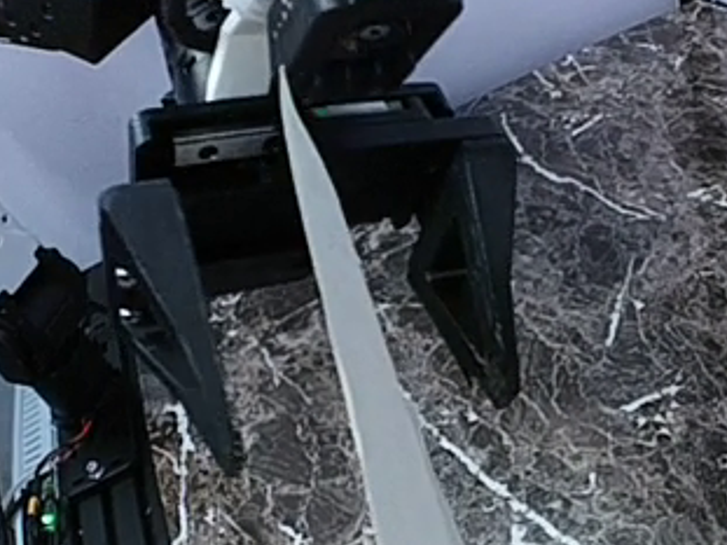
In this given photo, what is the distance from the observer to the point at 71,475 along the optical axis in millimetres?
578

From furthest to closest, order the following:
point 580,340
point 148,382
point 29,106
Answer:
point 29,106, point 148,382, point 580,340

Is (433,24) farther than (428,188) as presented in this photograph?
No

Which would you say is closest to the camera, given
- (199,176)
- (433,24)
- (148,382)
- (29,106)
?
(433,24)

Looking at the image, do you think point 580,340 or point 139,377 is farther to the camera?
point 139,377

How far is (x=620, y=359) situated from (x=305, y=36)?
14.78 inches

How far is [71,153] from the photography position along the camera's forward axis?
742mm

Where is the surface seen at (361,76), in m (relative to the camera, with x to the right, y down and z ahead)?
(-0.001, -0.055, 0.221)

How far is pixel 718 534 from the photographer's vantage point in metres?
0.383

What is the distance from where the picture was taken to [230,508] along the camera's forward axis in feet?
1.688

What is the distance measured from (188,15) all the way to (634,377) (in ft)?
1.155

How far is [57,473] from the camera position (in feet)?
1.923

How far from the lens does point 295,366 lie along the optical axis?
0.597 meters

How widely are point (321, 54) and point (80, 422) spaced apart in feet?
1.623

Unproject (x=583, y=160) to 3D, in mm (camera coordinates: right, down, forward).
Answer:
(188, -98, 668)

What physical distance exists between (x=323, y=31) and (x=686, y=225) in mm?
459

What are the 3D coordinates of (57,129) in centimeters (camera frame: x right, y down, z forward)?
(-29.2, -13.9, 72.3)

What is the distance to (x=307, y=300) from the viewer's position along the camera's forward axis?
0.650 meters

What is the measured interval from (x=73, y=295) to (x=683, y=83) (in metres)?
0.571

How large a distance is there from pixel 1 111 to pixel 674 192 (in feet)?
1.963

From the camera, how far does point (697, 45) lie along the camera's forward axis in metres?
0.750

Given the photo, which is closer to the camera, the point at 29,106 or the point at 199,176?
the point at 199,176

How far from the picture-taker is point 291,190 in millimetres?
238
